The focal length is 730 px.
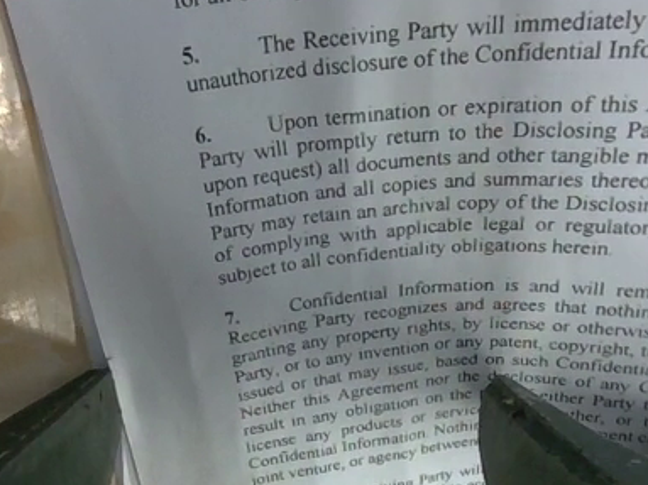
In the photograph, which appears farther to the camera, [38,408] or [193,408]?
[193,408]

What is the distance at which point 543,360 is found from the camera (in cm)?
15.7

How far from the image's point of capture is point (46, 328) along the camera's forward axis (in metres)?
0.134

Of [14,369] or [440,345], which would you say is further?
[440,345]

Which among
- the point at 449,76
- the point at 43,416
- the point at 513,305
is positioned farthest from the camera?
the point at 513,305

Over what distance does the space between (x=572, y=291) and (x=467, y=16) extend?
2.34 inches

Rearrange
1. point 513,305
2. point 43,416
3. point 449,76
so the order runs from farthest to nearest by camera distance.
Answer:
point 513,305
point 449,76
point 43,416

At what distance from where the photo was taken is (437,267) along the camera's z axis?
148 millimetres

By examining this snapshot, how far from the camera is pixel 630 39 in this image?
0.434 feet

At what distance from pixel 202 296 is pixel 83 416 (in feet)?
0.105

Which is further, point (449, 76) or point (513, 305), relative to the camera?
point (513, 305)

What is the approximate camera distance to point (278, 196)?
13.6 centimetres

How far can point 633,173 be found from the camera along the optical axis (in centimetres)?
14.0

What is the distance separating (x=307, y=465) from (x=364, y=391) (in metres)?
0.022

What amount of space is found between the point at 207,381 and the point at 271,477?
28 mm

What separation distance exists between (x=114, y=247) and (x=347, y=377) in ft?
0.181

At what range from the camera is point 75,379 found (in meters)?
0.138

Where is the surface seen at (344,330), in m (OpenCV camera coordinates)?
(0.004, 0.018, 0.149)

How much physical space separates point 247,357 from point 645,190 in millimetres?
83

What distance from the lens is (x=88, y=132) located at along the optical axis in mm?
125

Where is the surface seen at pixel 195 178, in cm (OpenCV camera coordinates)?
(-2.3, -1.1, 13.2)

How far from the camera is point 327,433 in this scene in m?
0.157

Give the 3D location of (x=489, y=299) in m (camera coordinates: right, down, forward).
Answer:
(0.034, 0.012, 0.152)
